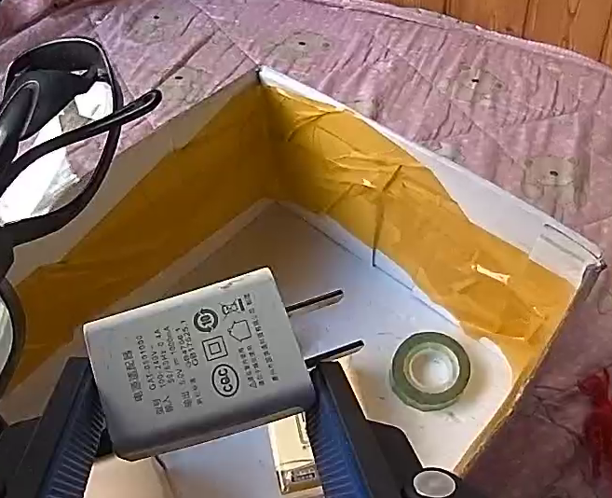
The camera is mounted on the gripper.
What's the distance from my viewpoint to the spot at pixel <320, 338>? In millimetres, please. It's roughly 356 mm from the lens.
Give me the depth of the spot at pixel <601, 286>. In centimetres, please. It's roughly 37.2 cm from the lens.
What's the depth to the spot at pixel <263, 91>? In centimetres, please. Roughly 34.0 cm from the viewpoint.
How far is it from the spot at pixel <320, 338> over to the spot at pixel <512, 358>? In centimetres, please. I'd say 12.0 cm.
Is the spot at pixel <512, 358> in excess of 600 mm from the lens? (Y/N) N
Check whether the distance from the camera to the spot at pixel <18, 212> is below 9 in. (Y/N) Y
